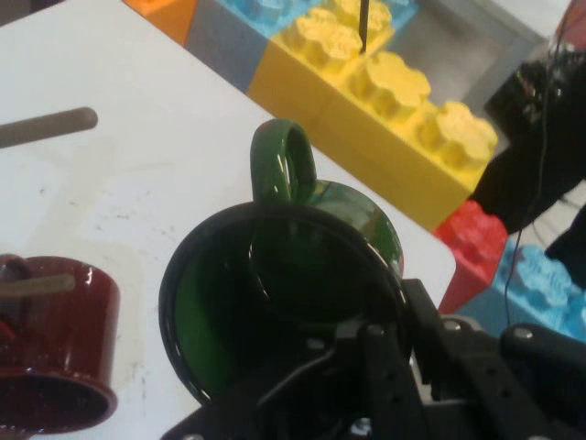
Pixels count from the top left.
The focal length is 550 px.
Tell me: the spot at <53, 327> or the spot at <540, 204>, which is nearer the camera?
The spot at <53, 327>
what depth is the spot at <52, 400> at
(in centimeters)
38.8 cm
What is the distance between the camera and the spot at <525, 246> (centimeters)?
113.0 cm
Estimate depth: the spot at <195, 73>. (in centimeters)
70.3 cm
distance from camera to the spot at <108, 359> (centimeters)?
36.1 cm
